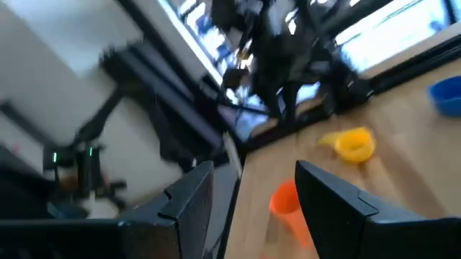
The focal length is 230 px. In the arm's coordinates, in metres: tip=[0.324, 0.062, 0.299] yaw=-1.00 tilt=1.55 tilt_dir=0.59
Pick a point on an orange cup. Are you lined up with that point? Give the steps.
Orange cup: pixel (284, 204)
Spot straight below the gripper: below the picture
Offset right in the picture ≈ -0.070 m
Offset up in the picture ≈ 0.286 m
Picture right, in the arm's axes = (cos(yaw), sin(yaw)) = (cos(-1.00), sin(-1.00)) = (0.540, -0.841)
Picture up, in the arm's axes = (-sin(yaw), cos(yaw)) = (0.841, 0.540)
Move = offset right * picture right + offset up * picture up = -0.070 * (0.540, -0.841) + 0.286 * (0.841, 0.540) = (0.203, 0.213) m
Target = tip + move = (0.324, 0.062) + (0.203, 0.213) = (0.527, 0.275) m
Length of the move = sqrt(0.203^2 + 0.213^2) = 0.294 m
Lined up (within 0.02 m)? 0.294 >= 0.02, so no
